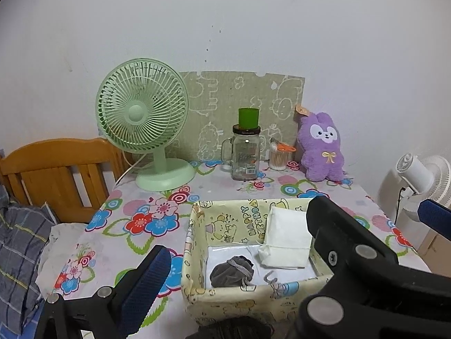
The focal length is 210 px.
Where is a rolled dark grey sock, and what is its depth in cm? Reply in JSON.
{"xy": [231, 272], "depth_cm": 26.6}
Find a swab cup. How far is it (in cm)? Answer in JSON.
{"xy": [278, 160], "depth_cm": 62.6}
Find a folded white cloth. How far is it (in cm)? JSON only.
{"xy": [285, 239], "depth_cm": 29.9}
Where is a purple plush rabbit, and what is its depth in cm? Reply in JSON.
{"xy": [323, 146], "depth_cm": 57.7}
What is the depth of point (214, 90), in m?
0.574
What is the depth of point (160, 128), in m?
0.397
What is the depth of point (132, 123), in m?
0.366
